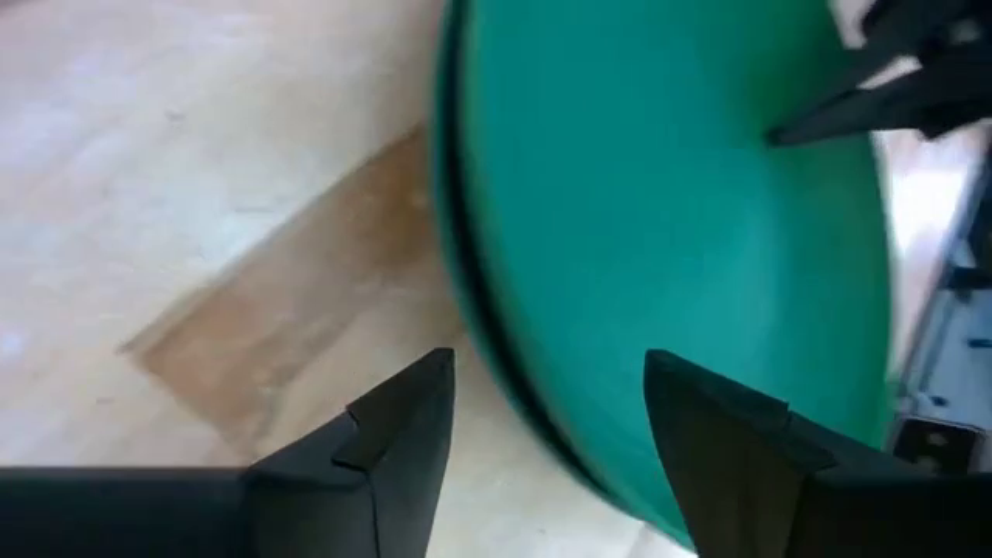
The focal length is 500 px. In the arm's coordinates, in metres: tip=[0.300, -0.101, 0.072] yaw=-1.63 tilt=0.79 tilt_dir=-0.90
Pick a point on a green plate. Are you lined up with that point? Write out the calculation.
Green plate: pixel (670, 237)
Spot straight below the gripper: (415, 367)
Offset right in the image ≈ 0.100 m
Offset up in the image ≈ 0.052 m
Image right, in the arm's axes = (cos(yaw), sin(yaw)) = (cos(-1.63), sin(-1.63)) = (-0.059, -0.998)
Image up, in the arm's axes = (-sin(yaw), cos(yaw)) = (0.998, -0.059)
Move = offset right * image right + offset up * image up = 0.100 * (-0.059, -0.998) + 0.052 * (0.998, -0.059) = (0.046, -0.103) m
Goal = tip + move = (0.300, -0.101) + (0.046, -0.103) = (0.346, -0.204) m
Length of the move = sqrt(0.046^2 + (-0.103)^2) = 0.113 m
Lined up (within 0.02 m)? 0.113 >= 0.02, so no
